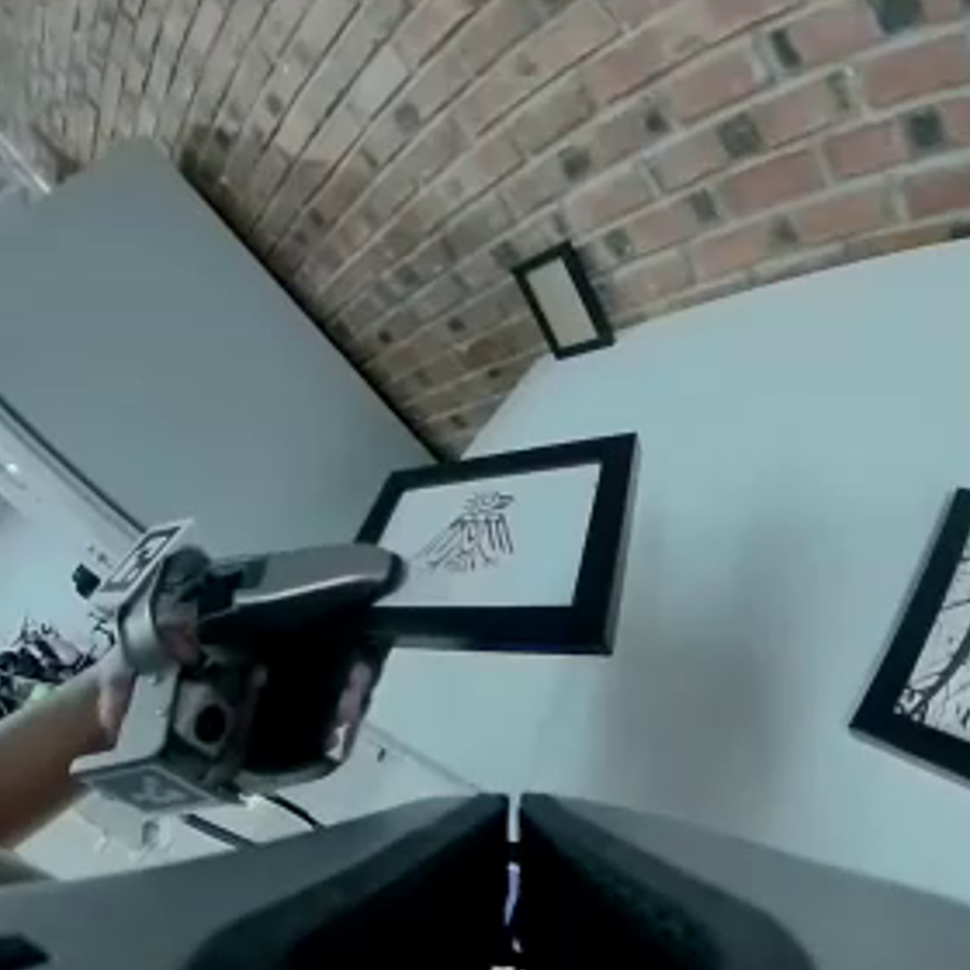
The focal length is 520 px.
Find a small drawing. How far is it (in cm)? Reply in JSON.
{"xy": [472, 545], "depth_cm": 24.2}
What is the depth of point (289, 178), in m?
0.739
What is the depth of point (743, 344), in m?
0.499
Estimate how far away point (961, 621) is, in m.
0.205
